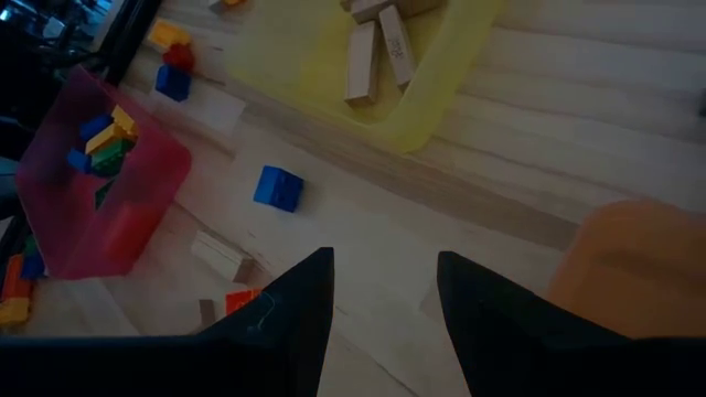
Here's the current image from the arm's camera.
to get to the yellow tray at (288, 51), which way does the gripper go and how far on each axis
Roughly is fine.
left by 8 cm, up by 7 cm, forward by 28 cm
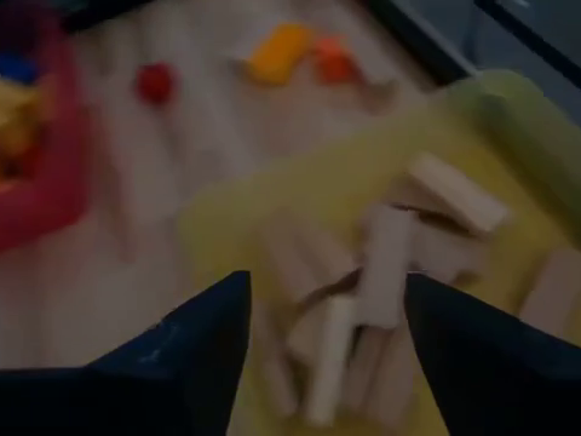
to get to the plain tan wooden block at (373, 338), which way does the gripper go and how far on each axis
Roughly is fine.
right by 4 cm, down by 9 cm, forward by 10 cm
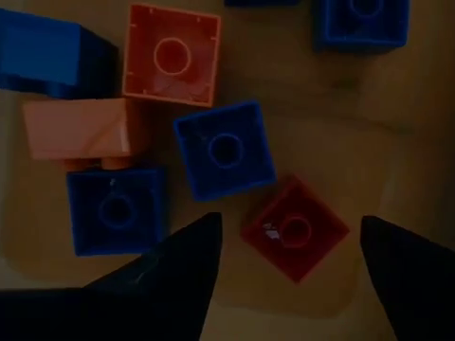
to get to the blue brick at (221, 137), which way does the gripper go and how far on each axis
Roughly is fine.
left by 3 cm, up by 3 cm, forward by 1 cm
